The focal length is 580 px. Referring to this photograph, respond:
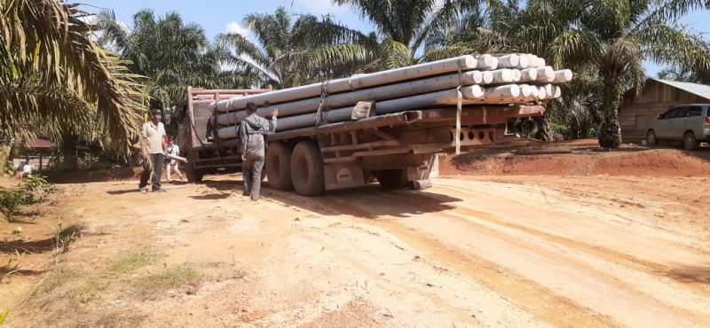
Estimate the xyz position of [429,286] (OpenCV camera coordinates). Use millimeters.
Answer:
(629, 1043, 4941)

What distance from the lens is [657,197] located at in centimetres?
1016

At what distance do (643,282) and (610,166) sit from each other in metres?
12.0

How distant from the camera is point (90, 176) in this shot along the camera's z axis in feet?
87.8

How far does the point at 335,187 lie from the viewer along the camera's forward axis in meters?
9.80

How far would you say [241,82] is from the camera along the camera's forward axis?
3141 centimetres

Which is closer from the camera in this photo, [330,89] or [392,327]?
[392,327]

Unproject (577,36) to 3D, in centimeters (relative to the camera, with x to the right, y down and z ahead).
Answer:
(636, -364, 1666)

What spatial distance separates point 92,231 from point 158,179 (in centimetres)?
402

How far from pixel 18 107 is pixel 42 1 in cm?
320

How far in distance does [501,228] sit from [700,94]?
19.5 metres

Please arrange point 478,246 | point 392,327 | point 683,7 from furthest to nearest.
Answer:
1. point 683,7
2. point 478,246
3. point 392,327

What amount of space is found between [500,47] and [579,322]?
1432cm

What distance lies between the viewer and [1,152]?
15375mm

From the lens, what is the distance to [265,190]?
36.5 ft

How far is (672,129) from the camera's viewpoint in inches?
734

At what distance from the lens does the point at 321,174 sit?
980cm

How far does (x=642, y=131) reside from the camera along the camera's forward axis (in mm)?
25500

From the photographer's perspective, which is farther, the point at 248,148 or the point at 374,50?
the point at 374,50

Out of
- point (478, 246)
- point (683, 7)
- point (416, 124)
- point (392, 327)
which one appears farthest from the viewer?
point (683, 7)

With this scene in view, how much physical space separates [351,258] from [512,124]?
20.0 m

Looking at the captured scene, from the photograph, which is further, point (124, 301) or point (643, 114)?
point (643, 114)

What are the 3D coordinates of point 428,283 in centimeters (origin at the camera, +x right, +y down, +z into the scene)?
(63, 103, 504)
